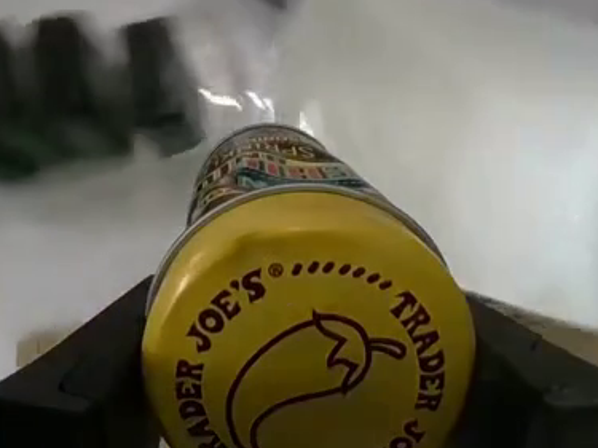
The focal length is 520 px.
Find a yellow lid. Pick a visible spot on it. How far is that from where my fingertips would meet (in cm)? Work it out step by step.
Where the fingertips would meet: at (287, 302), depth ≈ 11.0 cm
Yellow lid: at (308, 334), depth ≈ 6.9 cm
Forward = object depth - fingertip depth = 6.9 - 11.0 = -4.1 cm
Right of the fingertips ≈ -0.1 cm
Down from the fingertips ≈ -0.3 cm
Straight-line distance = √(forward² + right² + down²) = √((-4.1)² + (-0.1)² + (-0.3)²) = 4.1 cm
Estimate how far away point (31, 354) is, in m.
0.331
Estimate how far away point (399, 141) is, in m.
0.327
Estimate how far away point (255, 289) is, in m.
0.068
